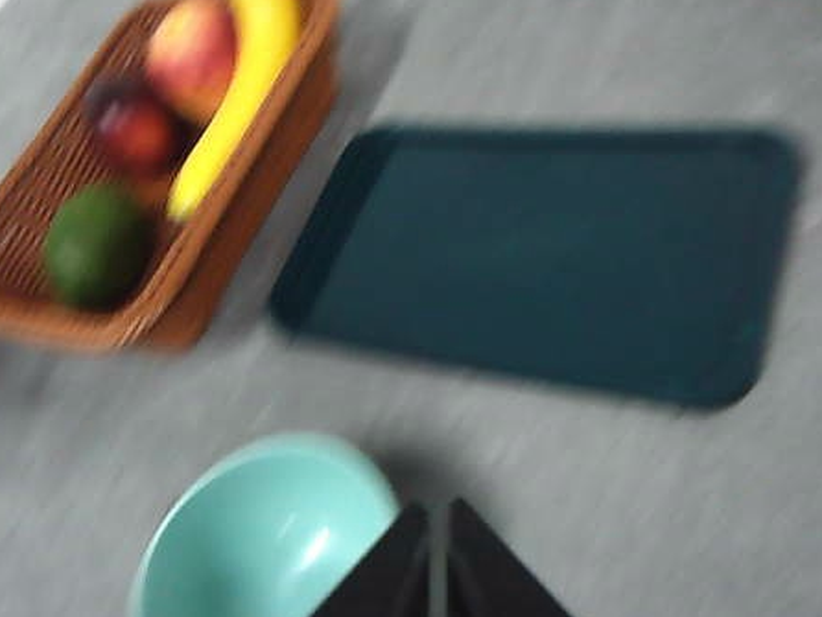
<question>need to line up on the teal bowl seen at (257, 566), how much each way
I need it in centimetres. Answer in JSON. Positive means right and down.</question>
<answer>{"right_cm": -8, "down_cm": 17}</answer>
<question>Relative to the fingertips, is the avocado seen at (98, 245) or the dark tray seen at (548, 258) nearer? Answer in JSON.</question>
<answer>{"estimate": "dark tray"}</answer>
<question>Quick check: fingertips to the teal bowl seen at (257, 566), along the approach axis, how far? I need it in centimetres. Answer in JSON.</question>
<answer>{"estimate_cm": 21}</answer>
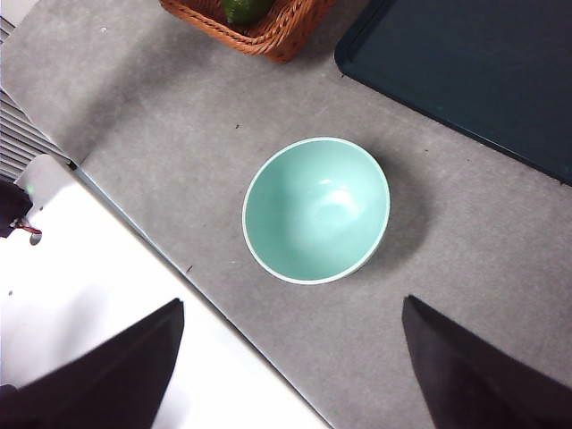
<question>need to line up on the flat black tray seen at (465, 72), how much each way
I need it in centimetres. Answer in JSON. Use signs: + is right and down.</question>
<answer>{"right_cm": 15, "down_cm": -6}</answer>
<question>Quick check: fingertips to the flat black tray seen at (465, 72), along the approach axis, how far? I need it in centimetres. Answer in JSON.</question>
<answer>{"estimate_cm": 27}</answer>
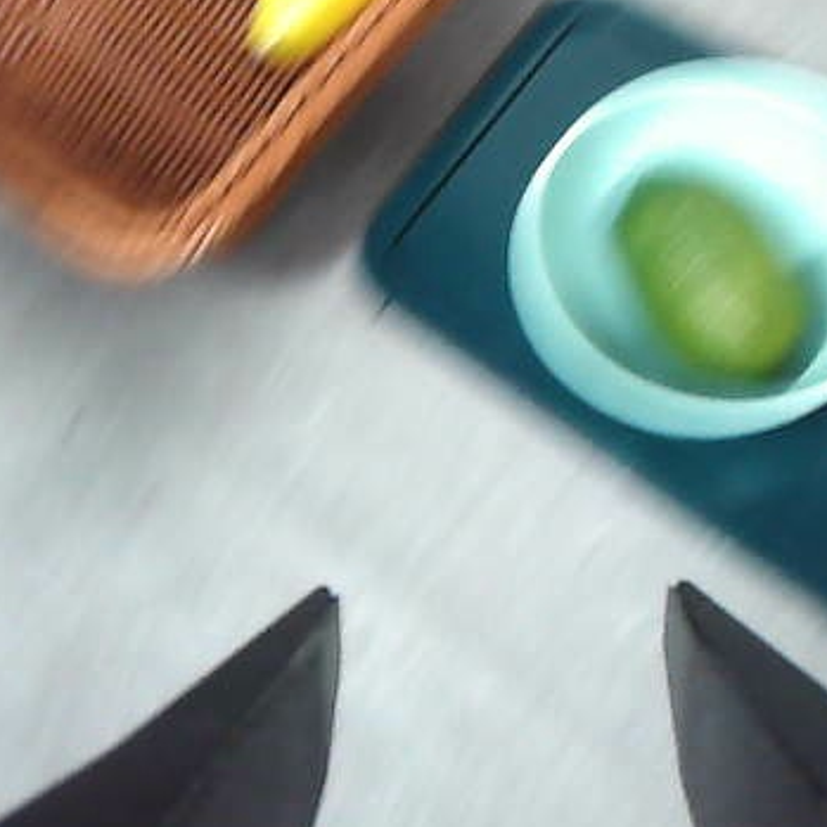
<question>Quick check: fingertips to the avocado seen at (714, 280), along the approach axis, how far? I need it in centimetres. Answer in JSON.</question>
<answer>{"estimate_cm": 21}</answer>
